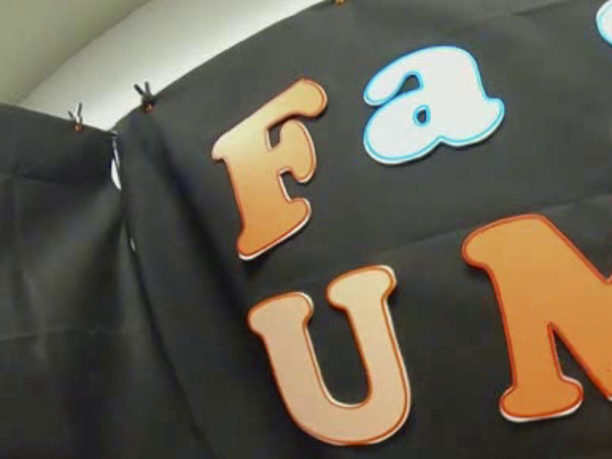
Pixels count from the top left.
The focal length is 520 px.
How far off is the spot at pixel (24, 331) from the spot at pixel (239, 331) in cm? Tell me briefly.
Just about 43.8 centimeters.

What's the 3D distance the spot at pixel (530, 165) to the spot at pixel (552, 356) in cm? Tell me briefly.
About 31.2 centimeters.

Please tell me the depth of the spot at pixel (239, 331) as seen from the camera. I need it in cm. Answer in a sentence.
It's roughly 101.6 centimeters from the lens.

